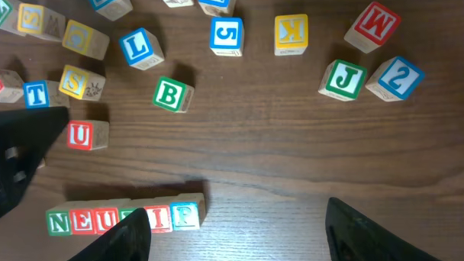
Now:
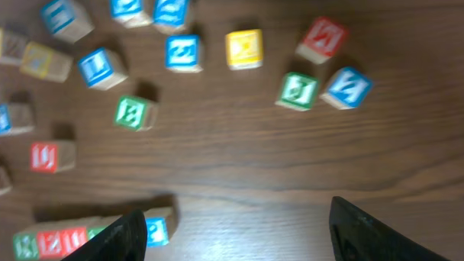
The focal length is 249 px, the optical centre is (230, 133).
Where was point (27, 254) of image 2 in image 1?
[59, 230]
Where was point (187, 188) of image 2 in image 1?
[220, 174]
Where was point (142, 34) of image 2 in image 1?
[182, 16]
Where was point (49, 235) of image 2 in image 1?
[81, 214]
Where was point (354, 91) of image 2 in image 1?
[405, 82]
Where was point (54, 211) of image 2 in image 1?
[86, 190]
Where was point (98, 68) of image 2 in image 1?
[137, 48]
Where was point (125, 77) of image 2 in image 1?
[163, 59]
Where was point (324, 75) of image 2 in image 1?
[372, 65]
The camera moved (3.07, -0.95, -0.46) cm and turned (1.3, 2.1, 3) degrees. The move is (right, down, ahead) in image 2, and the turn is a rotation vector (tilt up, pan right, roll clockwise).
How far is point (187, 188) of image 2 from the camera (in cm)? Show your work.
Same point in image 1: (220, 174)
Lens distortion: small
Without the rotation = (220, 174) rotated by (-1.3, -2.1, -3) degrees = (213, 181)
Disparity in x = 213 − 187 = 26 px
Pixels from centre = 213 − 230 = -17 px
Depth = (focal length × move right − pixels from centre × move ahead) / disparity = (249 × 3.07 − (-17) × (-0.46)) / 26 = (764.43 − 7.82) / 26 = 756.61 / 26 = 29.1 cm
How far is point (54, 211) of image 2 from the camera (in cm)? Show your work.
Same point in image 1: (86, 190)
Lens distortion: small
Without the rotation = (86, 190) rotated by (-1.3, -2.1, -3) degrees = (76, 205)
Disparity in x = 76 − 54 = 22 px
Pixels from centre = 76 − 230 = -154 px
Depth = (focal length × move right − pixels from centre × move ahead) / disparity = (249 × 3.07 − (-154) × (-0.46)) / 22 = (764.43 − 70.84) / 22 = 693.59 / 22 = 31.5 cm
